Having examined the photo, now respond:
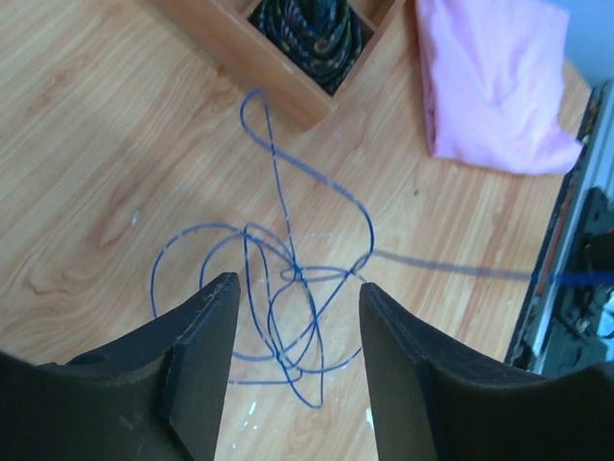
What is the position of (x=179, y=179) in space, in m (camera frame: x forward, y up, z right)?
(0.289, 0.036, -0.089)

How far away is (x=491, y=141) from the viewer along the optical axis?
1.364 feet

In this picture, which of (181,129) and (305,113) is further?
(305,113)

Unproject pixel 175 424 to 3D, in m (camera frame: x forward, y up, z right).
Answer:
(0.074, -0.035, -0.024)

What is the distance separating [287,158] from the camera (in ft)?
1.092

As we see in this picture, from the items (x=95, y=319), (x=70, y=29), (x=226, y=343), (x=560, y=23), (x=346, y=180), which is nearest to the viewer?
(x=226, y=343)

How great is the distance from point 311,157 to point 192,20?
13.4 cm

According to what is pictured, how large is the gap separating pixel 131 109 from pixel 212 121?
56mm

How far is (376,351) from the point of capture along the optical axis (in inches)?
4.25

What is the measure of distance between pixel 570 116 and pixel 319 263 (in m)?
0.437

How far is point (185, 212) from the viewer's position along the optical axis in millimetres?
287

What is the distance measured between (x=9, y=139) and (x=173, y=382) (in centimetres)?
24.4

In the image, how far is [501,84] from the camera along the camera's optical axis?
17.16 inches

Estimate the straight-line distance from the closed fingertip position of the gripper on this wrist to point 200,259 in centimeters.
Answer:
15.4

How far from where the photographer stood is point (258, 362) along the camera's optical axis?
294mm

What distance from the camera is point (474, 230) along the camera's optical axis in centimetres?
42.4

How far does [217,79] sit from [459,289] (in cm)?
28.7

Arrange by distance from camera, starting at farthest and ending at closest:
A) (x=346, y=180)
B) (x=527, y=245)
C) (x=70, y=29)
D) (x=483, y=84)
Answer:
(x=527, y=245) > (x=483, y=84) > (x=346, y=180) > (x=70, y=29)

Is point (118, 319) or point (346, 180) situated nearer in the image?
point (118, 319)

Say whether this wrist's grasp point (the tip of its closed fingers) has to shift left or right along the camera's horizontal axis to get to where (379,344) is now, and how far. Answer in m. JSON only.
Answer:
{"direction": "right", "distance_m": 0.022}

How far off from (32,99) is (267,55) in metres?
0.153

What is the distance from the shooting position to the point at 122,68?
28.2 centimetres

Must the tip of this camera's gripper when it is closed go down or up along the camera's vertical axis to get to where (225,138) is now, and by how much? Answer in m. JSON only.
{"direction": "up", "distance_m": 0.089}

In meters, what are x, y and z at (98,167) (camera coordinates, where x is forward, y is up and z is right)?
(0.265, 0.041, -0.135)

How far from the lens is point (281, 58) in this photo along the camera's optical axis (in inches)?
11.34

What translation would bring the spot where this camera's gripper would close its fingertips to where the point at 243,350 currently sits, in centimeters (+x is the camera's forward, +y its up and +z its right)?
(14.1, -6.4, -4.2)

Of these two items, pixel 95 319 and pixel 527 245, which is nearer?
pixel 95 319
